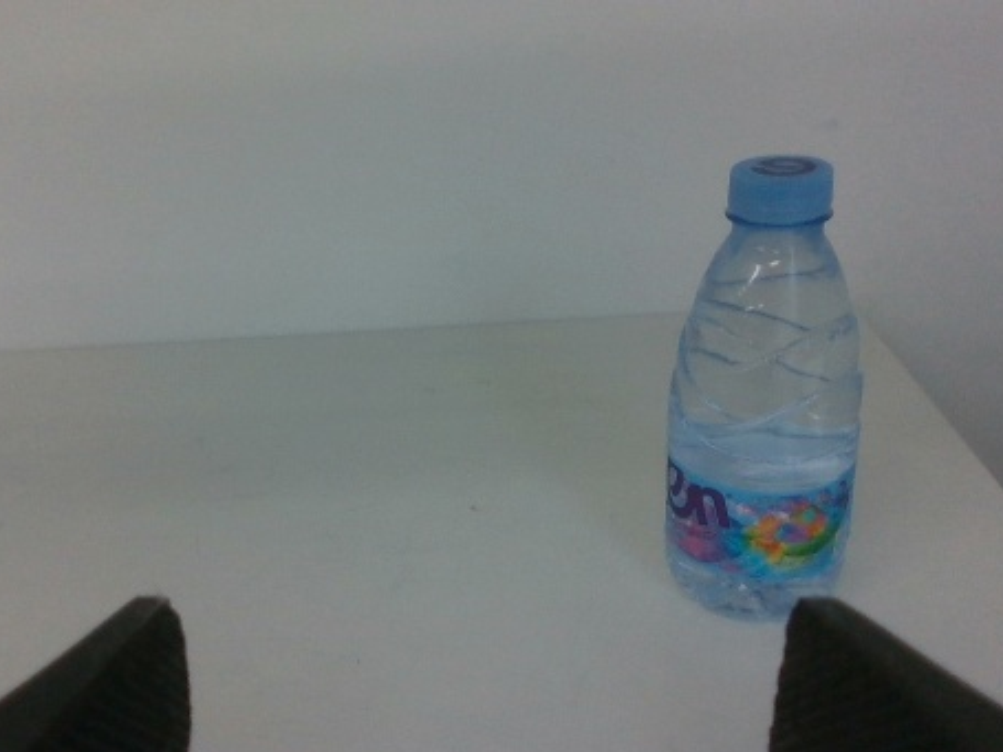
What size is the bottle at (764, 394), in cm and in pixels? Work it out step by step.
Real size: about 16.7 cm
Opposite edges: (758, 616), (772, 157)
Apparent size = sqrt((772 - 758)^2 + (616 - 157)^2) = 459 px
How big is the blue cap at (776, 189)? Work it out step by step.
Real size: about 3.1 cm
Opposite edges: (730, 189), (832, 189)
Apparent size = 832 - 730 = 102 px
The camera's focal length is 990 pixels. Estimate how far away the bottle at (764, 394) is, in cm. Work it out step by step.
Distance = focal length * real size / apparent size = 990 * 16.7 / 459 = 36.0 cm
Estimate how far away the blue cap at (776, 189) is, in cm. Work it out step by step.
Distance = focal length * real size / apparent size = 990 * 3.1 / 102 = 30.1 cm
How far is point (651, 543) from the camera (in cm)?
43.4
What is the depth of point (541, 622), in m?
0.392
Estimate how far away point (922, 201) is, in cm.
59.4
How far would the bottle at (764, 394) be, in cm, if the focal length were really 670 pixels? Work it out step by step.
Distance = focal length * real size / apparent size = 670 * 16.7 / 459 = 24.4 cm
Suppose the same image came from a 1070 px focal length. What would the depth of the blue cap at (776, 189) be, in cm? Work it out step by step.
Distance = focal length * real size / apparent size = 1070 * 3.1 / 102 = 32.5 cm
